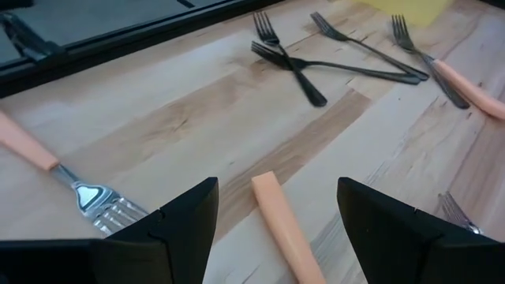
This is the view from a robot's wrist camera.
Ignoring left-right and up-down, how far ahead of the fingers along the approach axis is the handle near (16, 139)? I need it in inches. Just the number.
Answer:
3.4
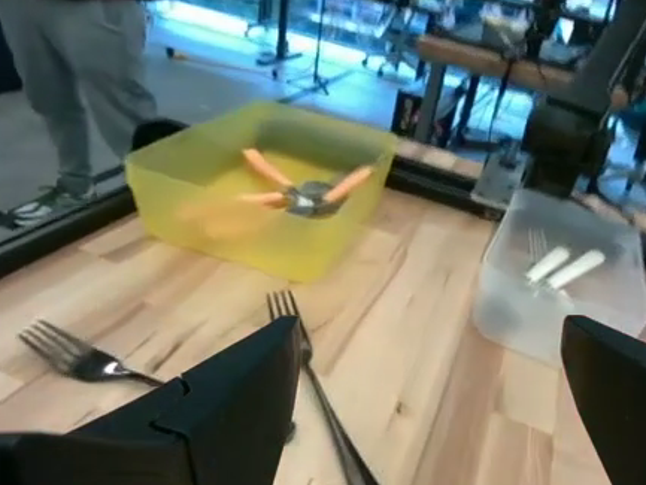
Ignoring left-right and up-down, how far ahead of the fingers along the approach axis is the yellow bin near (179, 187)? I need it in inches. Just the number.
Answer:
11.2
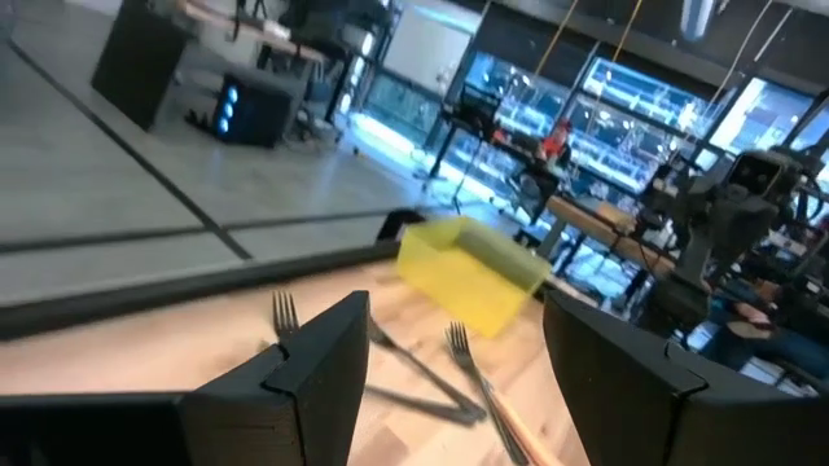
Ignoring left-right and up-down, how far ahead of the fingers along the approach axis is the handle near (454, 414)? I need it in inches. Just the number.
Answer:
8.4
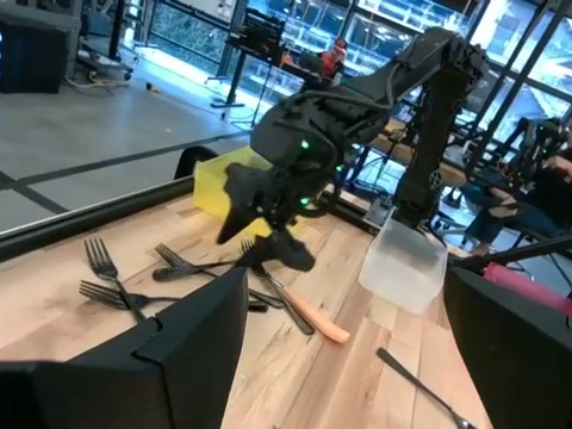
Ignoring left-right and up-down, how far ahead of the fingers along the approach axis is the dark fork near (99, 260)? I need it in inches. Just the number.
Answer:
11.8
